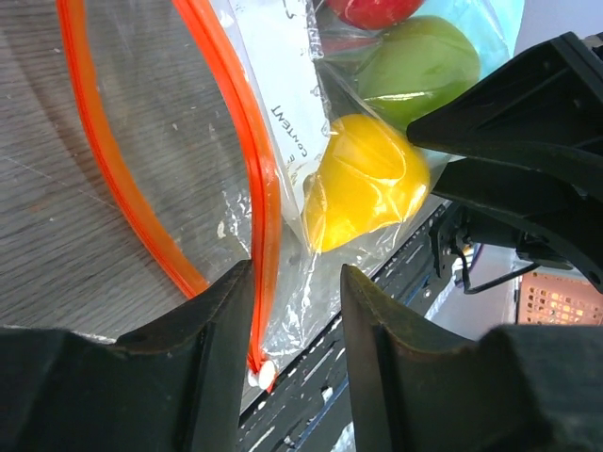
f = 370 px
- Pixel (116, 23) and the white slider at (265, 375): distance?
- approx 18.6 cm
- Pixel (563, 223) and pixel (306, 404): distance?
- approx 21.0 cm
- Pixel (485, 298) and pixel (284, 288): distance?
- approx 52.1 cm
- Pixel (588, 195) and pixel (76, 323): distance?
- approx 25.8 cm
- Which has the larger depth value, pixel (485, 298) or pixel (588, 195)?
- Pixel (485, 298) is farther.
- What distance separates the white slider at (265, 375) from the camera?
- Close to 21.1 cm.
